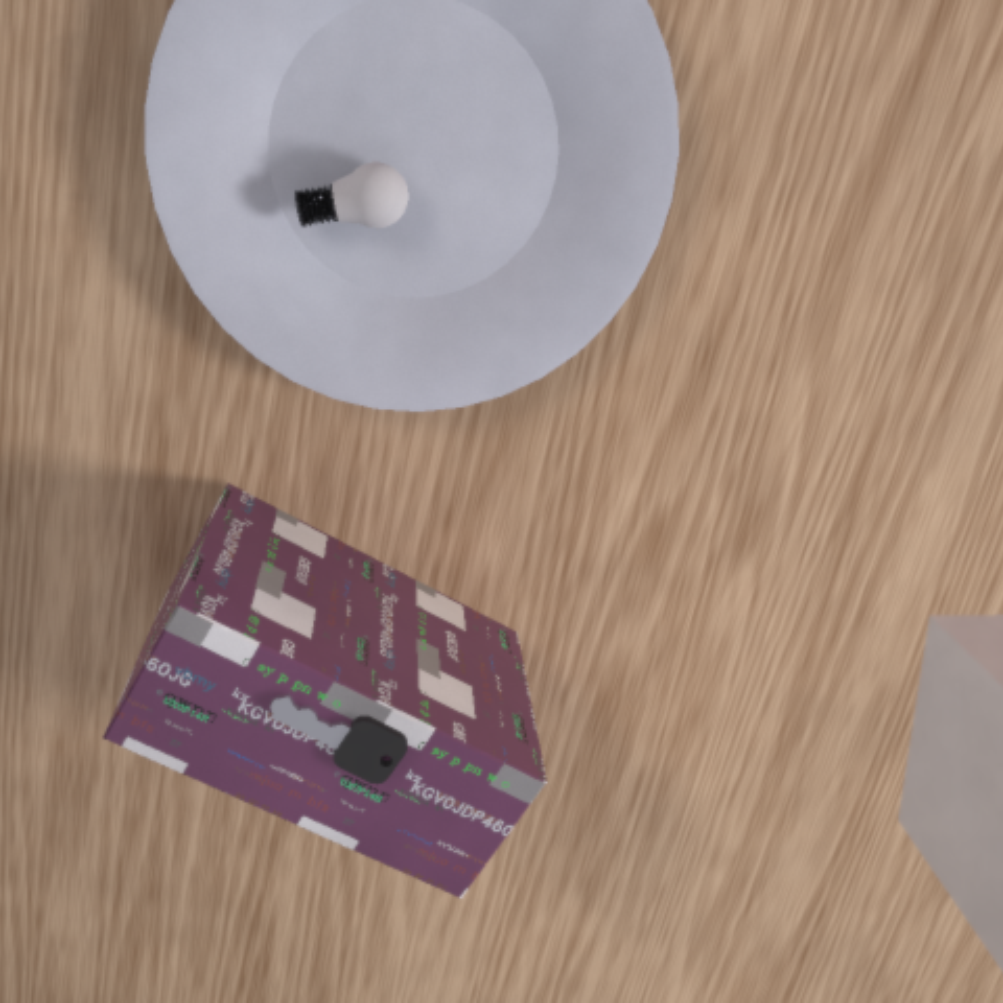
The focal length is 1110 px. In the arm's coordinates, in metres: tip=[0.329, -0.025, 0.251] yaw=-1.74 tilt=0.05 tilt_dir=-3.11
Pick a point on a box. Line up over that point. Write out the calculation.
Box: pixel (347, 665)
Where the gripper would land: (407, 228)
Offset right in the image: about -0.020 m
Offset up in the image: about -0.115 m
Image right, in the arm's axes = (cos(yaw), sin(yaw)) = (cos(-1.74), sin(-1.74)) = (-0.168, -0.986)
Image up, in the arm's axes = (-sin(yaw), cos(yaw)) = (0.986, -0.168)
Move = offset right * image right + offset up * image up = -0.020 * (-0.168, -0.986) + (-0.115) * (0.986, -0.168) = (-0.110, 0.039) m
Target = tip + move = (0.329, -0.025) + (-0.110, 0.039) = (0.219, 0.014) m
Length of the move = sqrt((-0.110)^2 + 0.039^2) = 0.117 m
Lined up to begin with (within 0.02 m)? 0.117 >= 0.02, so no
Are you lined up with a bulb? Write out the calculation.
Bulb: pixel (356, 199)
Where the gripper would land: (407, 228)
Offset right in the image: about -0.016 m
Offset up in the image: about 0.011 m
Image right, in the arm's axes = (cos(yaw), sin(yaw)) = (cos(-1.74), sin(-1.74)) = (-0.168, -0.986)
Image up, in the arm's axes = (-sin(yaw), cos(yaw)) = (0.986, -0.168)
Move = offset right * image right + offset up * image up = -0.016 * (-0.168, -0.986) + 0.011 * (0.986, -0.168) = (0.014, 0.014) m
Target = tip + move = (0.329, -0.025) + (0.014, 0.014) = (0.343, -0.011) m
Length of the move = sqrt(0.014^2 + 0.014^2) = 0.01980 m
Lined up (within 0.02 m)? 0.01980 < 0.02, so yes
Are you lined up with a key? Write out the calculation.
Key: pixel (347, 738)
Where the gripper would land: (407, 228)
Offset right in the image: about -0.020 m
Offset up in the image: about -0.131 m
Image right, in the arm's axes = (cos(yaw), sin(yaw)) = (cos(-1.74), sin(-1.74)) = (-0.168, -0.986)
Image up, in the arm's axes = (-sin(yaw), cos(yaw)) = (0.986, -0.168)
Move = offset right * image right + offset up * image up = -0.020 * (-0.168, -0.986) + (-0.131) * (0.986, -0.168) = (-0.126, 0.042) m
Target = tip + move = (0.329, -0.025) + (-0.126, 0.042) = (0.203, 0.017) m
Length of the move = sqrt((-0.126)^2 + 0.042^2) = 0.133 m
Lined up (within 0.02 m)? 0.133 >= 0.02, so no
